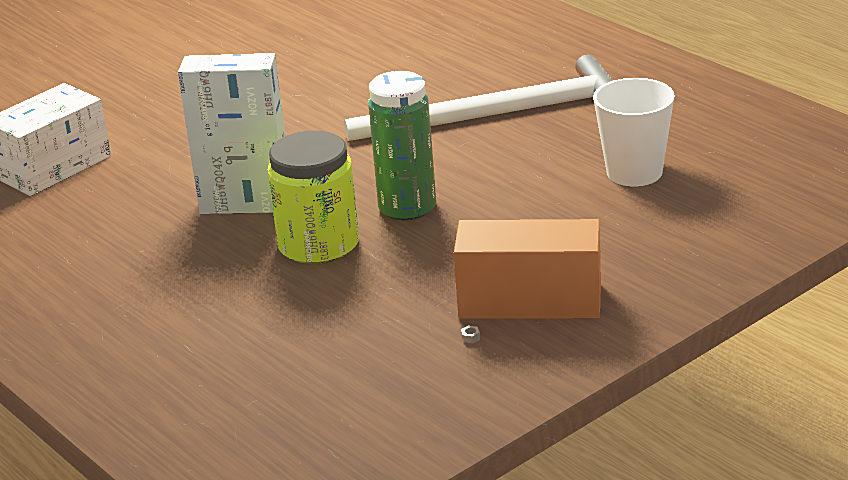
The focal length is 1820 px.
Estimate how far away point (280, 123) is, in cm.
189.7
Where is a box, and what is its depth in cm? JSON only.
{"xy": [51, 138], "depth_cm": 199.4}
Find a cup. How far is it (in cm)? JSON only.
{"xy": [634, 128], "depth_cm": 187.8}
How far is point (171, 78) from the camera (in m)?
2.23
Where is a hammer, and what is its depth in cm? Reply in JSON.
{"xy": [505, 99], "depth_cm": 207.1}
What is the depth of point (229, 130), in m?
1.88
